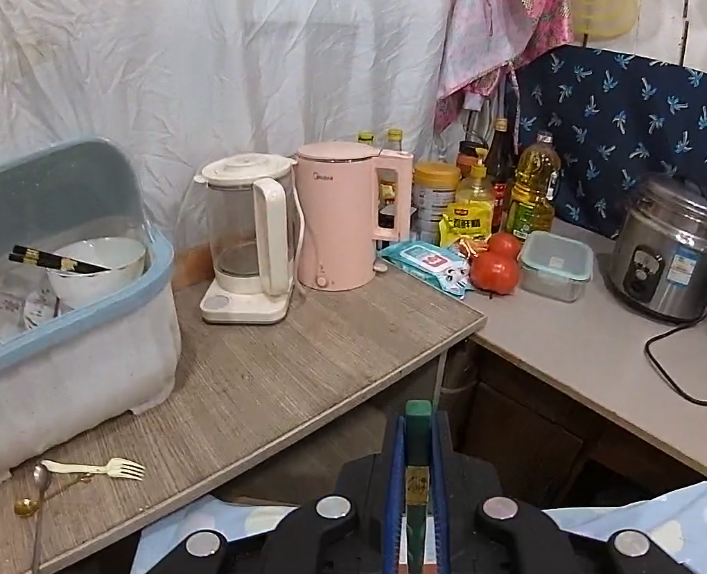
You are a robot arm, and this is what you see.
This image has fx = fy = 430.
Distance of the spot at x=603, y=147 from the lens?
Approximately 94.2cm.
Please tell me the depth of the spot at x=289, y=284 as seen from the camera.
Approximately 64.7cm.
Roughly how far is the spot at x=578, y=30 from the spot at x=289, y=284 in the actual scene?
Approximately 105.4cm.
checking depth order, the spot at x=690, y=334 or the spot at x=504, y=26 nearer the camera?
The spot at x=690, y=334.
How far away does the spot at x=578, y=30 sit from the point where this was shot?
Approximately 92.4cm.
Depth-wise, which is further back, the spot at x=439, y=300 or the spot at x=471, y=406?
The spot at x=471, y=406.
